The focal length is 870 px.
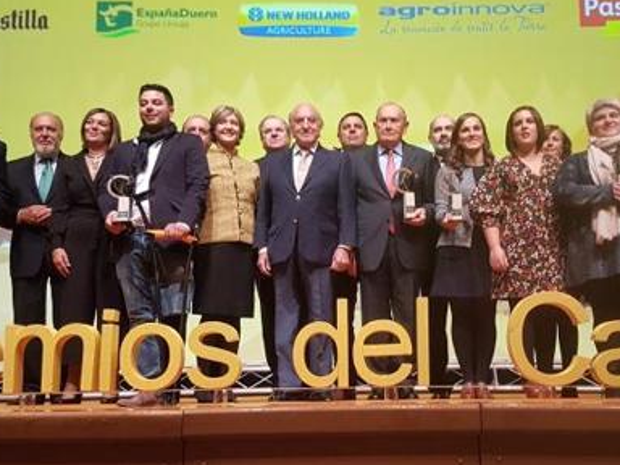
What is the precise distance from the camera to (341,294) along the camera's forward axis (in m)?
4.21

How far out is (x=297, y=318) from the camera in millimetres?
4054

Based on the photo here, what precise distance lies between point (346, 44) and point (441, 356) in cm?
185

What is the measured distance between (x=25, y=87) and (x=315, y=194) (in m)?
1.91

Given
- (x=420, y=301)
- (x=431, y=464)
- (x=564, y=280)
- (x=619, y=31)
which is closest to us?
(x=431, y=464)

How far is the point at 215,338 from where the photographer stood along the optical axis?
3996 millimetres

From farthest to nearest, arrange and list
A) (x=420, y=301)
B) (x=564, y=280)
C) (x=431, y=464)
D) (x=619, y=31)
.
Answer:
1. (x=619, y=31)
2. (x=564, y=280)
3. (x=420, y=301)
4. (x=431, y=464)

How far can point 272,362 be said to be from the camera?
169 inches

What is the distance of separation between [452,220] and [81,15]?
8.08 feet

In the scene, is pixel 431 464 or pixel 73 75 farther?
pixel 73 75

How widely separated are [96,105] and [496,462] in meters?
3.24

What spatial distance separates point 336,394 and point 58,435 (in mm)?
1170

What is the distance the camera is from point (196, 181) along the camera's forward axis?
3.92 m

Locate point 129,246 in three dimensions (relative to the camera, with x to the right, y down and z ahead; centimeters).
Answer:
(-80, 6, 394)

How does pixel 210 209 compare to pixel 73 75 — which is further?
pixel 73 75

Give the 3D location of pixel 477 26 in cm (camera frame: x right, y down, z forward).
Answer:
(93, -115, 484)

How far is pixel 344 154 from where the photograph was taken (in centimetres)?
419

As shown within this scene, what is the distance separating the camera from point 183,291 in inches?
151

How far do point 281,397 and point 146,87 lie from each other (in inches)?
61.2

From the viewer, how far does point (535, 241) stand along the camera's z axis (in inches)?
154

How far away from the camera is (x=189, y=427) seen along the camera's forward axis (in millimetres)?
2555

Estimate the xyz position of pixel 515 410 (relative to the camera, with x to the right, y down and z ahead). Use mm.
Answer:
(597, 517, 2506)

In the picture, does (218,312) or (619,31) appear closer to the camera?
(218,312)
